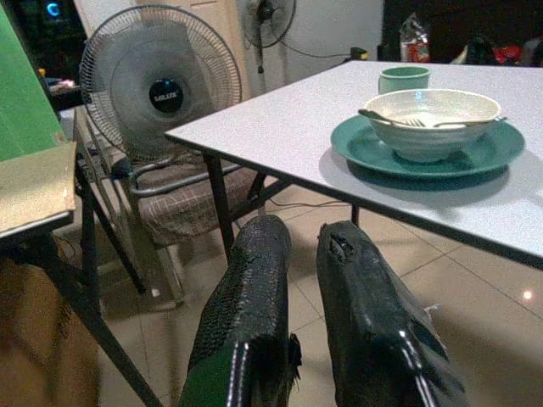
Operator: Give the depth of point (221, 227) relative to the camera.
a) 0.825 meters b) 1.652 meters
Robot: a
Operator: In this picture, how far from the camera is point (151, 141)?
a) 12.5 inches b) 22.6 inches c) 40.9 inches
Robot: c
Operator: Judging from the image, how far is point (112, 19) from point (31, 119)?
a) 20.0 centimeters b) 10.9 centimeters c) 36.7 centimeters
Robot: c
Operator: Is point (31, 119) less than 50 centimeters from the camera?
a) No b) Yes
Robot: a
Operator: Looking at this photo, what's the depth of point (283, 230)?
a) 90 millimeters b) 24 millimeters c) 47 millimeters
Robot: a
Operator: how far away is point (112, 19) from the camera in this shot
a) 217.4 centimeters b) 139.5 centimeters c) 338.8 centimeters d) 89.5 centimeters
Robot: d
